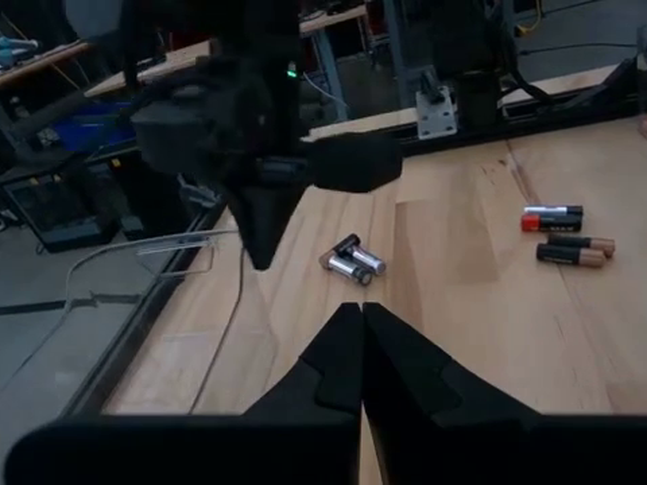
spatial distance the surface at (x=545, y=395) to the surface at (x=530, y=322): 6.3 cm
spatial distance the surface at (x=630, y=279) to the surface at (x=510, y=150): 25.5 cm
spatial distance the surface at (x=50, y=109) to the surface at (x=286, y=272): 347.9 cm
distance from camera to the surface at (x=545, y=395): 28.2 cm
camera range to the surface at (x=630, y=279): 33.7 cm
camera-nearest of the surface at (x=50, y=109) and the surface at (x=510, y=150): the surface at (x=510, y=150)
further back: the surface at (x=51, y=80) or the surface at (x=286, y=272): the surface at (x=51, y=80)
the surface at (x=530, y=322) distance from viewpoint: 33.1 cm
